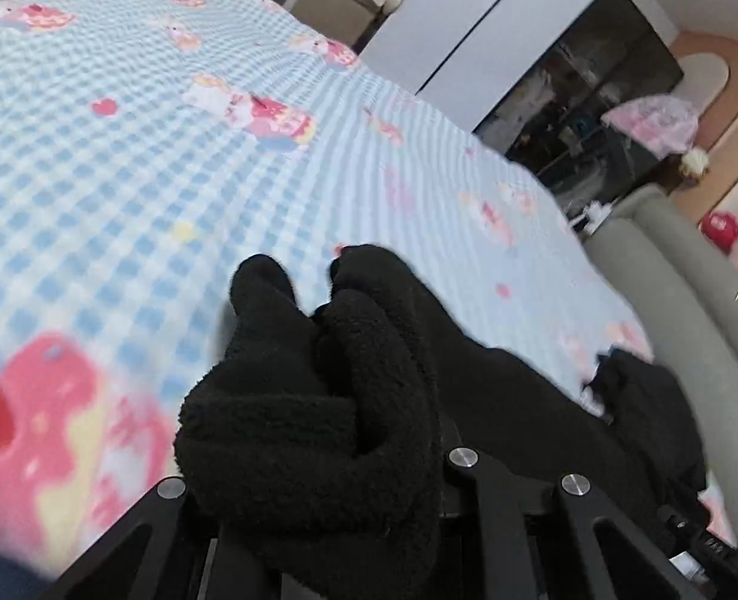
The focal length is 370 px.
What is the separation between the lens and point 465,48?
5.385 ft

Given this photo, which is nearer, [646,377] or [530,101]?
[646,377]

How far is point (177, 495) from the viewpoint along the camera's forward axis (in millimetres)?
62

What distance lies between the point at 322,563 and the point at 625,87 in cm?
265.1

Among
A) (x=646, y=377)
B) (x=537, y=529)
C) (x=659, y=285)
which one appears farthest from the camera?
(x=659, y=285)

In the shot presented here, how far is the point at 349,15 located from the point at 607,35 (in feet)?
5.167

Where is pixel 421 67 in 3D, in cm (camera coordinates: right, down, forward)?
(28.9, -127.7, 173.7)

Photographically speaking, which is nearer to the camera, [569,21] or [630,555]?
[630,555]

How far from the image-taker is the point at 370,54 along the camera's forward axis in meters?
1.714

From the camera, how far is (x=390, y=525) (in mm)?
59

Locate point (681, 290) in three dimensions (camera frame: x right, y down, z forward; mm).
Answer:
(1178, -23, 1024)

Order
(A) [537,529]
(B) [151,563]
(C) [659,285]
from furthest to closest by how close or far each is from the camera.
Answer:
(C) [659,285] → (A) [537,529] → (B) [151,563]

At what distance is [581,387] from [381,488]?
2.360ft

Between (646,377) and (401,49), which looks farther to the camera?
(401,49)

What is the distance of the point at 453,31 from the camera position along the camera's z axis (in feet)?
5.197

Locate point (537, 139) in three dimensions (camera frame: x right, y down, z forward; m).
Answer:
(1.040, -0.983, 1.961)

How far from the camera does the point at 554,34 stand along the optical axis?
151.4 cm

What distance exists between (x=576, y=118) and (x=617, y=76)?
43.6cm

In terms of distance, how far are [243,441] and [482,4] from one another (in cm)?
223.4

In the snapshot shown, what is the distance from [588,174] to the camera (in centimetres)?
198.9

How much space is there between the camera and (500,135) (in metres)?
1.992

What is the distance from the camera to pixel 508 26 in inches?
59.99

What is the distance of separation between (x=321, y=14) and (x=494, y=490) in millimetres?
2263
